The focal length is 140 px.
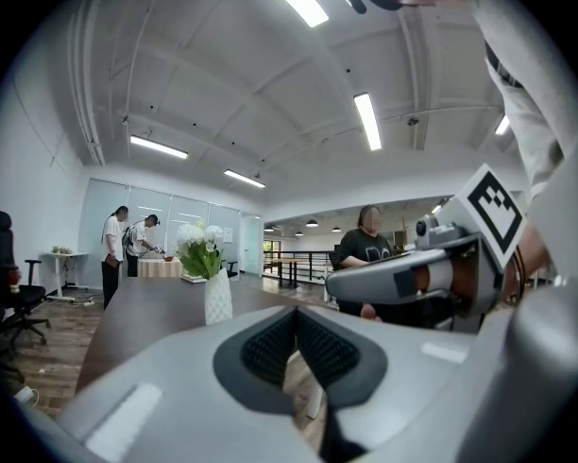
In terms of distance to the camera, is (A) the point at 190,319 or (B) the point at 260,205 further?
(B) the point at 260,205

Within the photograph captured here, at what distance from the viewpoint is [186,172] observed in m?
3.330

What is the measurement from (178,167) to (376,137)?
181.13 inches

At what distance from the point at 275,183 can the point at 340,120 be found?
3.253 m

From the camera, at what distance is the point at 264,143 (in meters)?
3.344

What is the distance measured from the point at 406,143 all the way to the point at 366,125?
6.866 feet

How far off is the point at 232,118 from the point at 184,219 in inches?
105.91

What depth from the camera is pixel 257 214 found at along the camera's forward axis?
522.8 cm

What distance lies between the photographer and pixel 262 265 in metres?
5.077

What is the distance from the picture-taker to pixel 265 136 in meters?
3.102

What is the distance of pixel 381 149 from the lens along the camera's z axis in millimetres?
3054

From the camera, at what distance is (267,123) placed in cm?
270.1

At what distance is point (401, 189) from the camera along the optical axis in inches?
108.80

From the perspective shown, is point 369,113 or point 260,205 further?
point 260,205

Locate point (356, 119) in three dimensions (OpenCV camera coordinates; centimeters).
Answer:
(141.3, -238.2, 240.1)

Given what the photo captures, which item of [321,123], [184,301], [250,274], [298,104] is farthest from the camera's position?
[250,274]

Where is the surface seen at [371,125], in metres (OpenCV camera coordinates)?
(1.198, -1.566, 1.631)

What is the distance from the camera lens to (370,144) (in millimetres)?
2021

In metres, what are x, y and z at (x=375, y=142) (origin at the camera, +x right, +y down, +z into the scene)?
(1.441, -1.512, 1.954)

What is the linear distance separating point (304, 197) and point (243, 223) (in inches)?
99.78

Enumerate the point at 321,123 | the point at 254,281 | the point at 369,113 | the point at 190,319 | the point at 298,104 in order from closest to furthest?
the point at 190,319, the point at 369,113, the point at 298,104, the point at 321,123, the point at 254,281

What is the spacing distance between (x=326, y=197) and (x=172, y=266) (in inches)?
159.25
